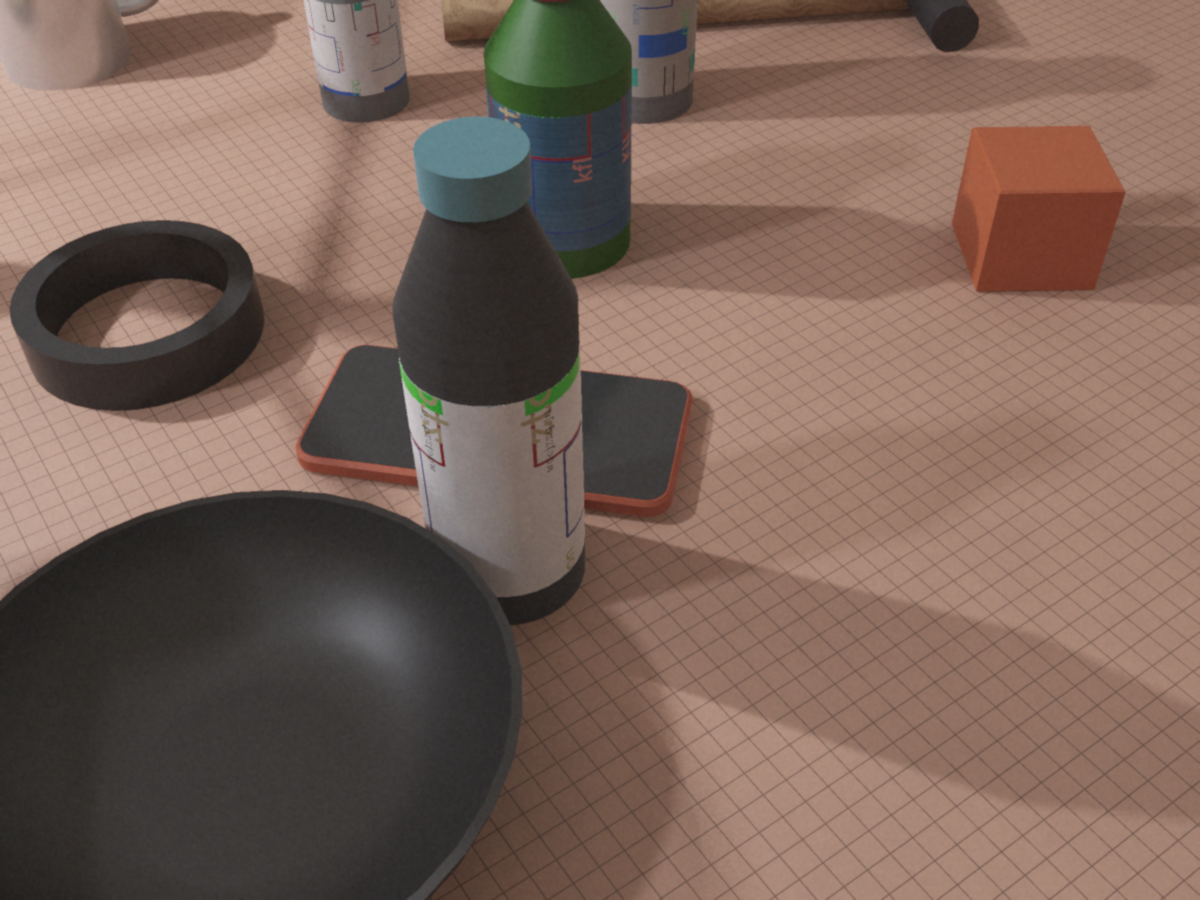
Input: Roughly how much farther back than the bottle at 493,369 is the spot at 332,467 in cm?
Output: The gap is 12.4 centimetres.
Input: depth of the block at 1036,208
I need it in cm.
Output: Maybe 52.4 centimetres.
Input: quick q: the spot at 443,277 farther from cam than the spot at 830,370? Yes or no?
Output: No.
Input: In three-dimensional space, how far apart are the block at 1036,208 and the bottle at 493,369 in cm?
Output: approx 28.0 centimetres
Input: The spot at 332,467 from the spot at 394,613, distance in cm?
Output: Looks like 8.5 centimetres.
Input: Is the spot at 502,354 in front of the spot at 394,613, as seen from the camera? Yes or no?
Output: Yes.
